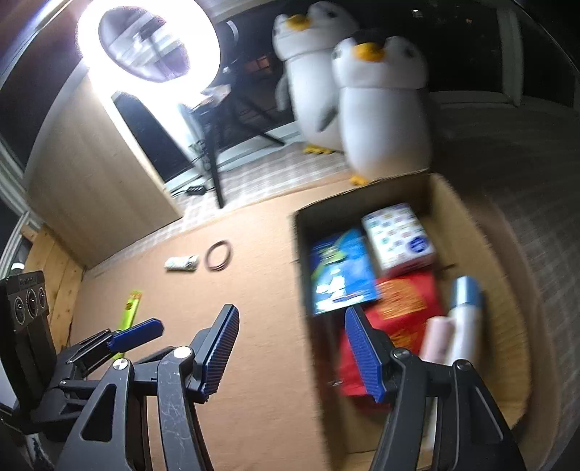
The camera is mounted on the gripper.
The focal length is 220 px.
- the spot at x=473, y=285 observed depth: 5.6 in
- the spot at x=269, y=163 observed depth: 17.1 in
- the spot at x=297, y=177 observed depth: 14.8 in
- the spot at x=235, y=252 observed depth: 13.1 in
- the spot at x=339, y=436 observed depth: 5.8 in
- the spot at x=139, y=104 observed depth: 12.9 in
